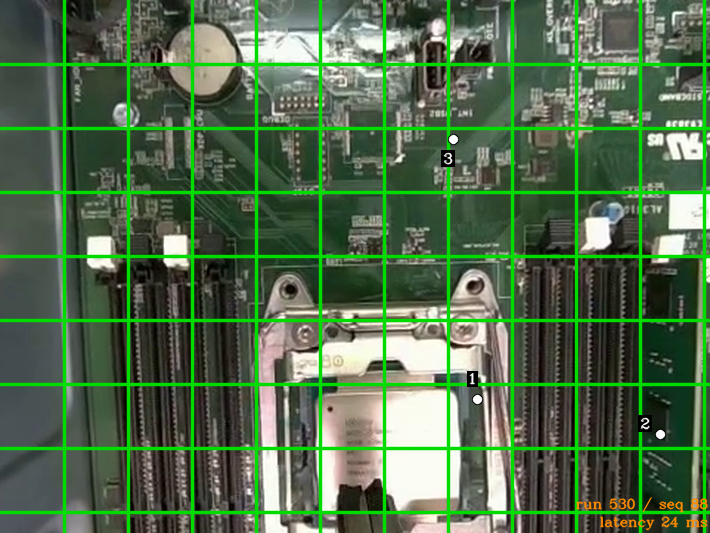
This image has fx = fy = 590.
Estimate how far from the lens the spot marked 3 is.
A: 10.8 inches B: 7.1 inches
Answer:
B
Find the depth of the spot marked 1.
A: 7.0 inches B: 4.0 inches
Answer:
A
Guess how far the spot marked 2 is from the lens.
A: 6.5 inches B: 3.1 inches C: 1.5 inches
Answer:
A
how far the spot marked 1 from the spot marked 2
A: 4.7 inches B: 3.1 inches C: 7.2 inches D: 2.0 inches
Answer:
D
